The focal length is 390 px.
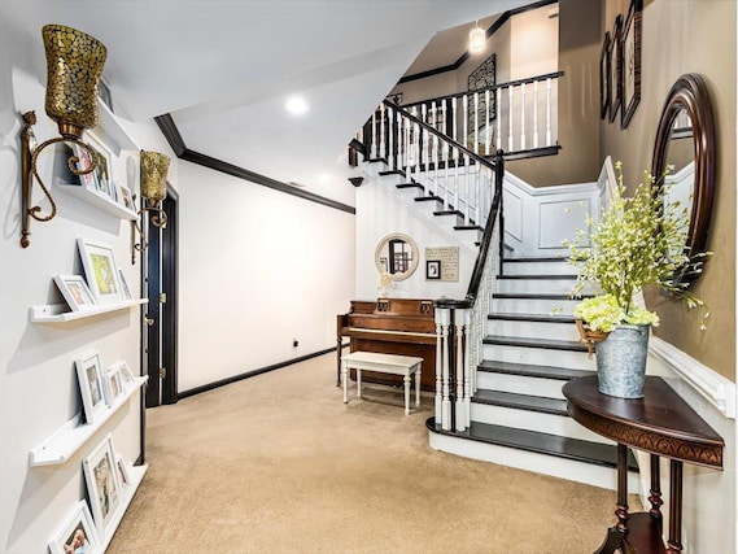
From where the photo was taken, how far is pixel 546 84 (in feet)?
15.6

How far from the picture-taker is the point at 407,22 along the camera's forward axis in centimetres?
172

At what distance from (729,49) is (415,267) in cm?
360

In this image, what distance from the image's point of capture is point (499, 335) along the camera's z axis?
11.1ft

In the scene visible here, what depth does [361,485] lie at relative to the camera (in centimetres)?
228

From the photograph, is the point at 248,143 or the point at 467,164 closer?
the point at 248,143

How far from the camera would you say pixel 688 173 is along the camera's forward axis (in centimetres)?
141

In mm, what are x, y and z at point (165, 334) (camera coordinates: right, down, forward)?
(-1942, 543, 3688)

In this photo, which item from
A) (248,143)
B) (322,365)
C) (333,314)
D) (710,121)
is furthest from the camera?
(333,314)

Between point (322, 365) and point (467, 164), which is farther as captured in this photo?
point (322, 365)

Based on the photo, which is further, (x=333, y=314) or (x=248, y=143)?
(x=333, y=314)

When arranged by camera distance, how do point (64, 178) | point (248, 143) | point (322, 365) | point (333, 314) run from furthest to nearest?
point (333, 314) > point (322, 365) > point (248, 143) > point (64, 178)

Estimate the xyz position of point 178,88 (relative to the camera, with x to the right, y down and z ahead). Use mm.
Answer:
(-1022, -1008, 2074)

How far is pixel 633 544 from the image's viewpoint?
1.45 metres

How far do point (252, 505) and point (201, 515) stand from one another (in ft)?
0.82

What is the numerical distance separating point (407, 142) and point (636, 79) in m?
2.69

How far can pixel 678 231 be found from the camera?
145 centimetres

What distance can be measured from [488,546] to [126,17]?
8.87 ft

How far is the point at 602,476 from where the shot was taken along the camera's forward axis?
2282 mm

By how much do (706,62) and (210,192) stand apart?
4.05m

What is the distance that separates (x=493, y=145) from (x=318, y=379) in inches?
152

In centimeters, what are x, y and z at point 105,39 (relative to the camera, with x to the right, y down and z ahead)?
(-112, -101, 165)

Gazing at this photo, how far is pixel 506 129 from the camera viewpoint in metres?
5.39
